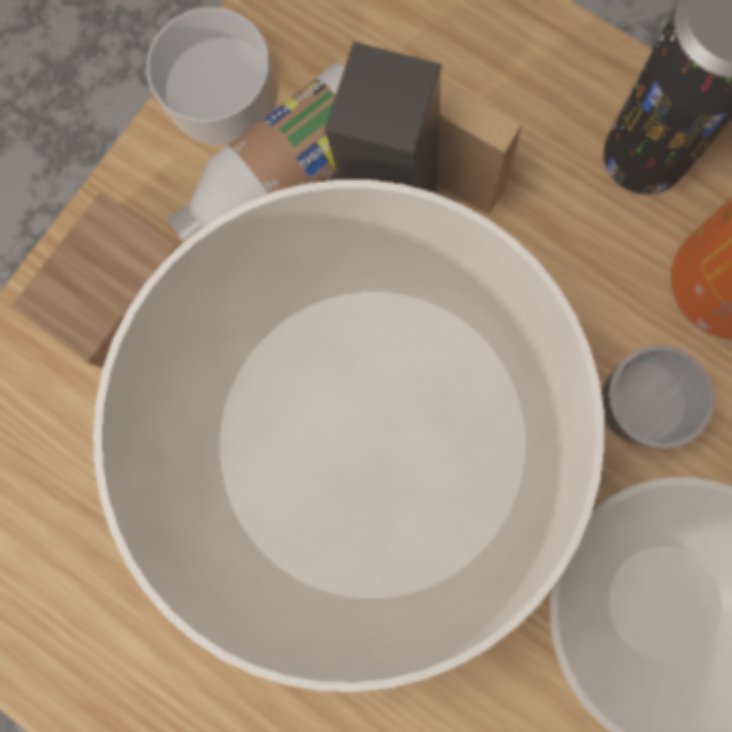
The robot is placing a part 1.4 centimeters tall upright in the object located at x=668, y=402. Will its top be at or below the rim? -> yes
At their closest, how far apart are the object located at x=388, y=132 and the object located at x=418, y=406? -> approx. 1.0 centimeters
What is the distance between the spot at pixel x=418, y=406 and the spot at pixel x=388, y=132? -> approx. 17.3 centimeters
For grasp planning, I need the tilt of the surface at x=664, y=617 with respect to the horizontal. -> approx. 0°
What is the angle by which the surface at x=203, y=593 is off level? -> approx. 88°
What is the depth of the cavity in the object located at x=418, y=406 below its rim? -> approx. 13.0 centimeters
